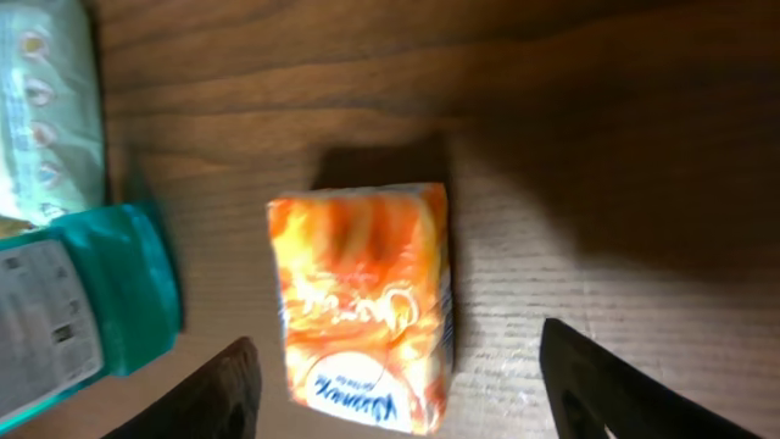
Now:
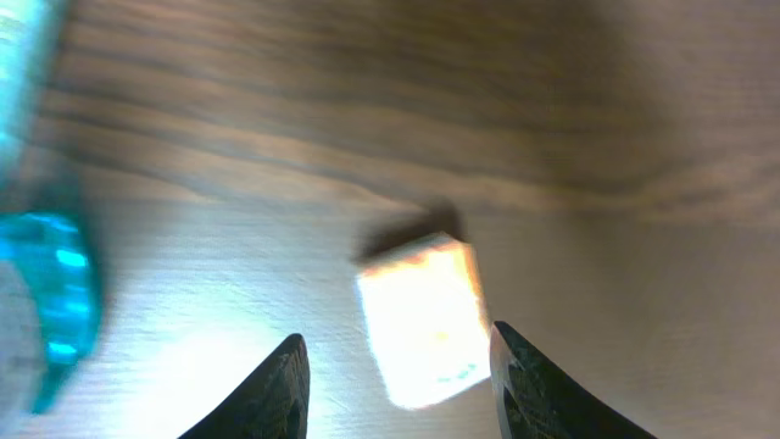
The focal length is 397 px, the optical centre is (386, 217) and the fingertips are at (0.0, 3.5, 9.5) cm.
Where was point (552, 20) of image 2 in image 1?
out of view
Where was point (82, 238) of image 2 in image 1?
[153, 224]
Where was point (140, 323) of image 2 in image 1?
[202, 301]
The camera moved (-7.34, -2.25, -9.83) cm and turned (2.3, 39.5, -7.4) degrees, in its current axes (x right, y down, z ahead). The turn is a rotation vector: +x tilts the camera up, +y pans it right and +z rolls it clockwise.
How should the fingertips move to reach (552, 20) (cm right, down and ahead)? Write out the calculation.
Same point in image 1: out of view, so can't triangulate
Estimated depth: about 21.2 cm
Right of the camera: about 9.0 cm
Down from the camera: about -10.7 cm
Offset = (right, down, depth) - fingertips = (9.0, -10.7, 21.2) - (0.0, 3.5, 9.5) = (9.0, -14.2, 11.7) cm
Between the fingers? no
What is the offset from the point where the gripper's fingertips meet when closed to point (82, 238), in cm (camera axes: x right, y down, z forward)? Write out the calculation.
Same point in image 1: (153, 224)
Lens distortion: small
With the camera's turn undone = (153, 224) rotated by (-2.3, -39.5, 7.4) degrees = (-695, 152)
Disparity in x = -695 - 82 = -777 px
Pixels from centre = -695 - 386 = -1081 px
Depth = (focal length * move right - pixels from centre * move ahead) / disparity = (397 * (-7.34) - (-1081) * (-9.83)) / (-777) = (-2913.98 - 10626.23) / (-777) = -13540.21 / (-777) = 17.4 cm
Right of the camera: about -13.5 cm
Down from the camera: about 0.9 cm
Offset = (right, down, depth) - fingertips = (-13.5, 0.9, 17.4) - (0.0, 3.5, 9.5) = (-13.5, -2.6, 7.9) cm
Between the fingers? no
